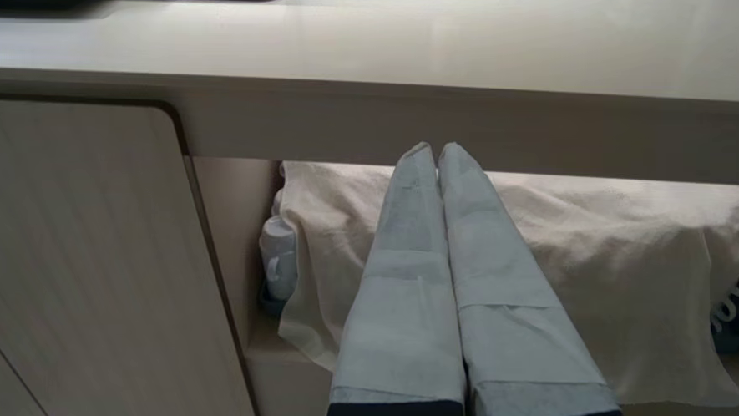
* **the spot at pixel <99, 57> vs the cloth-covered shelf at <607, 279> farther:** The cloth-covered shelf at <607, 279>
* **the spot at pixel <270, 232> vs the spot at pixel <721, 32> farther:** The spot at pixel <270, 232>
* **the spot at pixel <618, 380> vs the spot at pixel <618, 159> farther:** The spot at pixel <618, 380>
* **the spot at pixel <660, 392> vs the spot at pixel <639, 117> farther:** The spot at pixel <660, 392>
